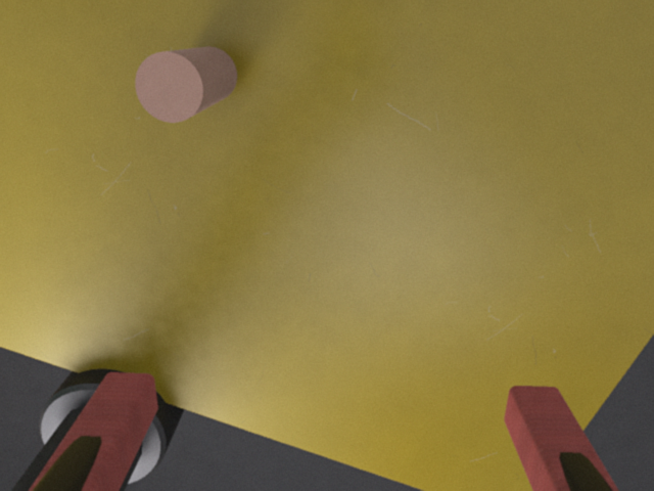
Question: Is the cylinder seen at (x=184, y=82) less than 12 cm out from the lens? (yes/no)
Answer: no

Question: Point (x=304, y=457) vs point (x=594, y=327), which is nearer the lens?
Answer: point (x=594, y=327)

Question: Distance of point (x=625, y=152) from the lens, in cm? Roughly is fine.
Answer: about 31 cm

